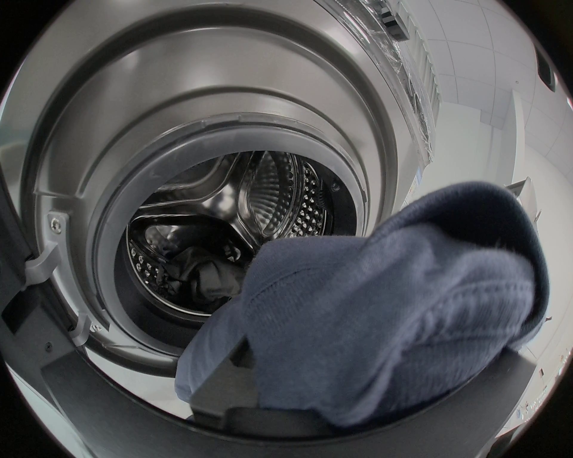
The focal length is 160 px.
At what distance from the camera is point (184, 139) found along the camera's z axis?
0.065 meters

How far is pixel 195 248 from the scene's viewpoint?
1.241 feet

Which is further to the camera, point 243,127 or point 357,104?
point 357,104

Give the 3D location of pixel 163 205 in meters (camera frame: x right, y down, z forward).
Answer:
(-0.287, -0.053, 0.302)

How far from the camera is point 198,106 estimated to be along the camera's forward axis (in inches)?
2.49

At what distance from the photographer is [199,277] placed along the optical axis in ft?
0.903

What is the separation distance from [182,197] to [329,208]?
0.319m

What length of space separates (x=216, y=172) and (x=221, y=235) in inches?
7.17

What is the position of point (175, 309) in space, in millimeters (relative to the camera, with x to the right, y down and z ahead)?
(-176, 129, 197)

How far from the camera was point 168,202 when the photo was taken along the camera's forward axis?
0.304 m

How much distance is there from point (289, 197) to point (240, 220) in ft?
0.598

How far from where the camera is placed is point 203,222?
0.374 meters

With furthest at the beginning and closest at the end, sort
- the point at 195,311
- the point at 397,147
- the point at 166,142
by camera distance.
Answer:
the point at 195,311 → the point at 397,147 → the point at 166,142

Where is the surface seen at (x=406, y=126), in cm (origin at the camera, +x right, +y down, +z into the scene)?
(15.5, -13.1, 14.5)

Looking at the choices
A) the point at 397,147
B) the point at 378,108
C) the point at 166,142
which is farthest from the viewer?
the point at 397,147

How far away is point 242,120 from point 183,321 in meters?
0.274

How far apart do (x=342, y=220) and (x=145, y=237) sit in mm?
457

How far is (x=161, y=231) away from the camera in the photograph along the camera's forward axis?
13.16 inches

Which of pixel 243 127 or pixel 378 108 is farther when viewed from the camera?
pixel 378 108

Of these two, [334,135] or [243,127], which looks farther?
[334,135]

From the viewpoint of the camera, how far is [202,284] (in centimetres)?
26.6

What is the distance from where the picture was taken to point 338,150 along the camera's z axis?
120mm

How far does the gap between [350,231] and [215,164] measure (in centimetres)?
31.4
